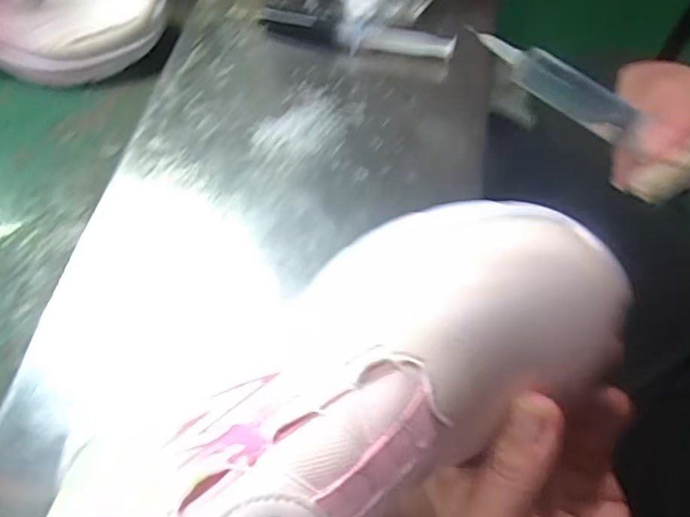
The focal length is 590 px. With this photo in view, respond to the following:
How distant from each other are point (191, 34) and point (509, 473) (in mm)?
369

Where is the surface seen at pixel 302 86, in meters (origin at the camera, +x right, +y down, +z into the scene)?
(-0.030, -0.123, 0.411)

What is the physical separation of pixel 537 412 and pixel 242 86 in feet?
0.987

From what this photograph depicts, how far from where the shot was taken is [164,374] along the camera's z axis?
0.779 ft

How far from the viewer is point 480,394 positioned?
196 mm

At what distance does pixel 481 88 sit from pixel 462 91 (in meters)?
0.014

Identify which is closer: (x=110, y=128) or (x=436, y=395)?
(x=436, y=395)

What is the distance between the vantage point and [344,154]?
387 millimetres

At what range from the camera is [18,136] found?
415 mm

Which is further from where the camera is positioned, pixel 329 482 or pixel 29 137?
pixel 29 137

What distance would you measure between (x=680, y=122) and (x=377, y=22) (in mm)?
254

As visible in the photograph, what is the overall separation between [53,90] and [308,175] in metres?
0.219

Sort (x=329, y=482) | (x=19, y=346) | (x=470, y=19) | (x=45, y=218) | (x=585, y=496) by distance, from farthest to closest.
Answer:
(x=470, y=19), (x=45, y=218), (x=19, y=346), (x=585, y=496), (x=329, y=482)

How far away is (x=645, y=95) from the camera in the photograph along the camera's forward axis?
24.1 cm

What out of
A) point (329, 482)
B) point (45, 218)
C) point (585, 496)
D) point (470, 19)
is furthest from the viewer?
point (470, 19)

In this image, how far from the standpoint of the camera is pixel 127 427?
9.03 inches

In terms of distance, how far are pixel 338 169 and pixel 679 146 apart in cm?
20.9

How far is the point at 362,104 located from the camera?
1.337 ft

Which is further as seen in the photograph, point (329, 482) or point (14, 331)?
point (14, 331)

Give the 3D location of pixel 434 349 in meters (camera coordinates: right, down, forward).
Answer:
(0.028, 0.028, 0.187)

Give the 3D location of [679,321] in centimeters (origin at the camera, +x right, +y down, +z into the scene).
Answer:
(23.3, 4.3, 41.9)

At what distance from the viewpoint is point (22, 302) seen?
365 mm

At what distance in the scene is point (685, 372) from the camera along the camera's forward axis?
16.11 inches
